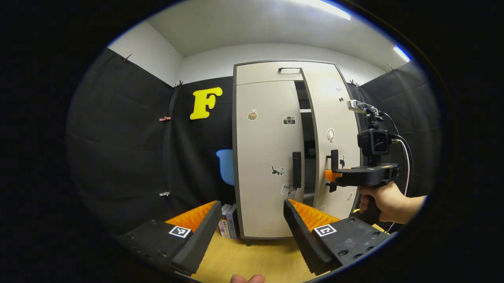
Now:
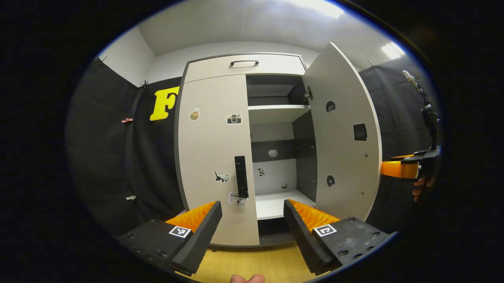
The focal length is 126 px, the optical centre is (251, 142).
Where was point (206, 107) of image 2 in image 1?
[263, 108]
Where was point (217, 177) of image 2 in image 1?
[273, 171]
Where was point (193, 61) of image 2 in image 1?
[239, 64]
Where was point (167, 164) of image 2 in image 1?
[208, 161]
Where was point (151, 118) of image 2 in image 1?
[191, 117]
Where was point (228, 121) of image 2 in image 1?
[284, 122]
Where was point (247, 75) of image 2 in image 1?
[295, 81]
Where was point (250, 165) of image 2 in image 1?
[303, 160]
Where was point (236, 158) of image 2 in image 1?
[293, 153]
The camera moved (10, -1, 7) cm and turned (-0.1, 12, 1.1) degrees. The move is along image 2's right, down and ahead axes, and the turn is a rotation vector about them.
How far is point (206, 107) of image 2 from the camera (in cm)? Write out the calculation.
Match in image 1: (263, 108)
Lens distortion: too large to triangulate
Depth by eye ≈ 40.7 cm
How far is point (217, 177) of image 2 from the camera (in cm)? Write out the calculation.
Match in image 1: (273, 171)
Lens distortion: too large to triangulate
Depth by eye ≈ 38.8 cm
